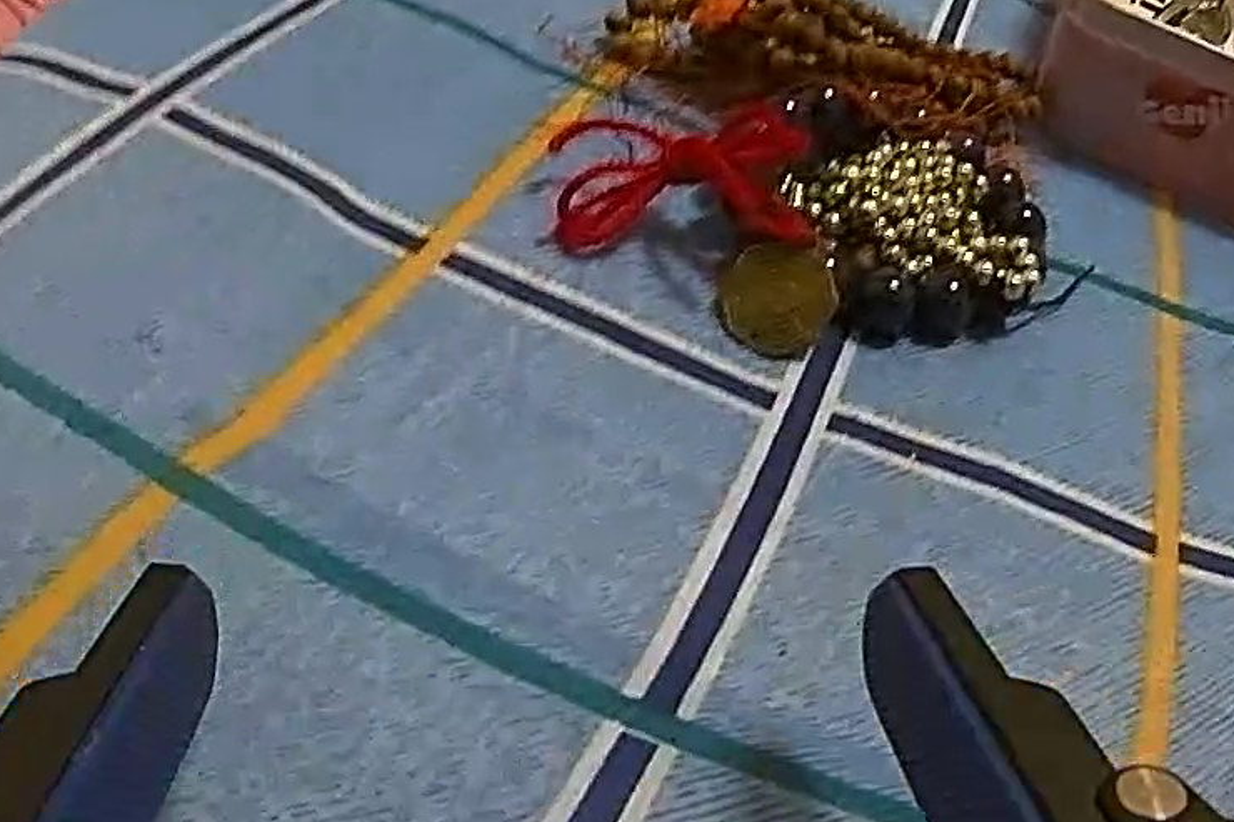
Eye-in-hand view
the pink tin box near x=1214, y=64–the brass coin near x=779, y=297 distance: 15.5 cm
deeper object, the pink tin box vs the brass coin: the pink tin box
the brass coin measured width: 2.3 cm
